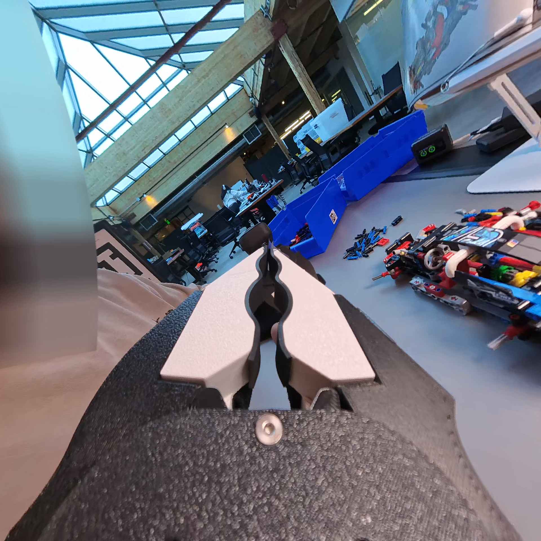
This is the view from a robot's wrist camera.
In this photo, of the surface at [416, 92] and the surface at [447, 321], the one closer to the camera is the surface at [447, 321].
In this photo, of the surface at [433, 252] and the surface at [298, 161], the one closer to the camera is the surface at [433, 252].
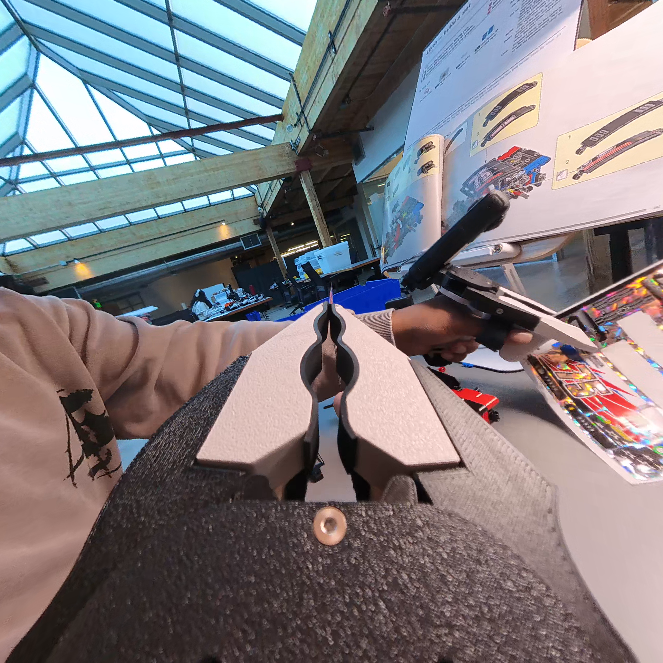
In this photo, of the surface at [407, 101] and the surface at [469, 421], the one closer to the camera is the surface at [469, 421].
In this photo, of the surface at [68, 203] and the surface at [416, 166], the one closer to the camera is the surface at [416, 166].
